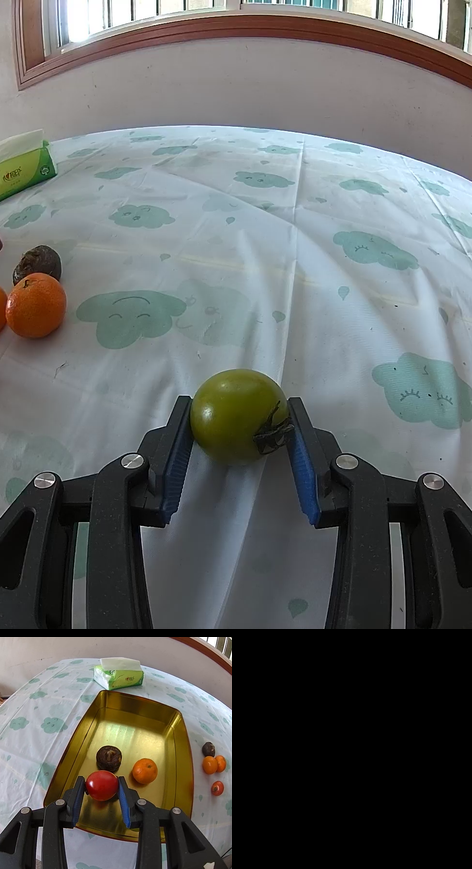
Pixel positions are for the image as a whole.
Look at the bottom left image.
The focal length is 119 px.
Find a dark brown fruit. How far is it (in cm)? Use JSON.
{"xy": [108, 757], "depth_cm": 16.8}
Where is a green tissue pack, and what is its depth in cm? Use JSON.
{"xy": [118, 675], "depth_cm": 27.9}
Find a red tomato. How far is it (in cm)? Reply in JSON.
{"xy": [101, 785], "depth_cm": 10.6}
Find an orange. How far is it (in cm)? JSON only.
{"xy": [144, 770], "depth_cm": 15.5}
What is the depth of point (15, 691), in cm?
112.3
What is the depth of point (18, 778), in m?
0.171
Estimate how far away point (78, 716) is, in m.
0.250
